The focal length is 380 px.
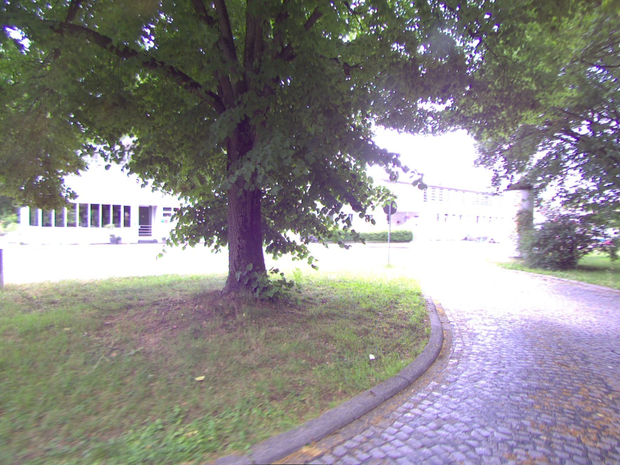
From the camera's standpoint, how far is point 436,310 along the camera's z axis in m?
7.76

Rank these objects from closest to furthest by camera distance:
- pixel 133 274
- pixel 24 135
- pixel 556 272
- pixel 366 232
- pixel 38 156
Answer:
pixel 38 156
pixel 24 135
pixel 133 274
pixel 556 272
pixel 366 232

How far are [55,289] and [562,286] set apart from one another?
41.5 ft

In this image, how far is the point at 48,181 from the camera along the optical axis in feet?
21.8

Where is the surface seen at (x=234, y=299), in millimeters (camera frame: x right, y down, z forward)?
(-1222, 1038, 6114)

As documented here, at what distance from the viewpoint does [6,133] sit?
7.19 m

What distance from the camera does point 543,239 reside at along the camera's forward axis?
52.7 feet

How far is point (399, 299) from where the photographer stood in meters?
8.09

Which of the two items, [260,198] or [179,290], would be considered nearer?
[260,198]

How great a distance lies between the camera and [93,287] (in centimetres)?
757

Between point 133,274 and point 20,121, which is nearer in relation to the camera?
point 20,121

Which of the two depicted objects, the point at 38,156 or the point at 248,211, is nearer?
the point at 248,211

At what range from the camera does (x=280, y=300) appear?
6.54 meters

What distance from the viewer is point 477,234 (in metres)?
62.4

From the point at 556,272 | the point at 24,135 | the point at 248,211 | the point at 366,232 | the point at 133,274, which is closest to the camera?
the point at 248,211

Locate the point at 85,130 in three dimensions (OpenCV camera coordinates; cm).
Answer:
(-394, -172, 652)

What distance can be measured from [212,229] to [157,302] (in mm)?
1614

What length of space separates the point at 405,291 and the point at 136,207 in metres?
22.9

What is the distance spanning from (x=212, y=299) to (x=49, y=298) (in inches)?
135

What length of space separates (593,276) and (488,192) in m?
6.31

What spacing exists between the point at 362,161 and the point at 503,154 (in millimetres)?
15789

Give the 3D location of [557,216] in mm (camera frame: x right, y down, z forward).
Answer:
(10069, -619, 16042)

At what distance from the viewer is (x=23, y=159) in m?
6.78
